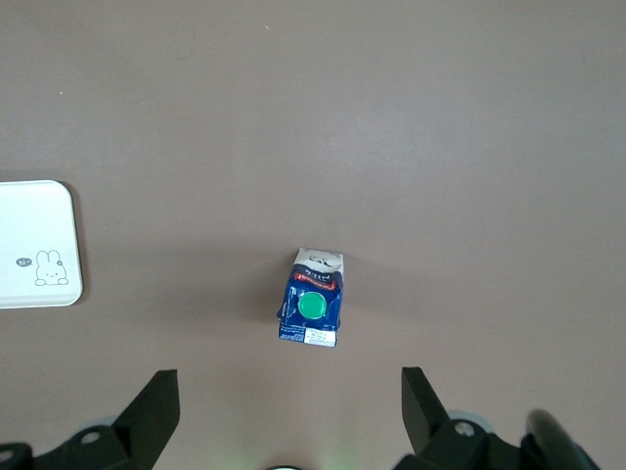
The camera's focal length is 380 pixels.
Operator: Is the fingertip distance to the upright milk shorter than 70 cm? (yes/no)
Robot: yes
